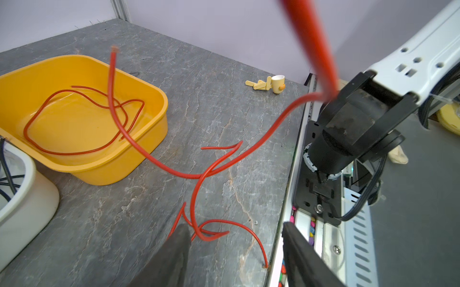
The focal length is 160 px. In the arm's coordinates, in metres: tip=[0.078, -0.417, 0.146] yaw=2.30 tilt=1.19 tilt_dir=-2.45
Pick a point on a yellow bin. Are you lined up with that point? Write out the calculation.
Yellow bin: pixel (72, 127)
Where the gripper would land if lowered straight down: (219, 265)
Gap right in the picture ≈ -0.261 m
Gap up in the picture ≈ 0.179 m
Picture right, in the arm's axes = (cos(yaw), sin(yaw)) = (cos(2.30), sin(2.30)) = (-0.666, 0.746)
Picture up, in the arm's axes = (-sin(yaw), cos(yaw)) = (-0.746, -0.666)
Move = gap right × picture right + gap up × picture up = -0.261 × (-0.666, 0.746) + 0.179 × (-0.746, -0.666) = (0.040, -0.314) m
New position = tip + move = (0.078, -0.417) + (0.040, -0.314) = (0.118, -0.731) m
Distance to move = √(0.040² + (-0.314)²) = 0.317 m
Lined up (within 0.02 m)? 0.317 ≥ 0.02, so no
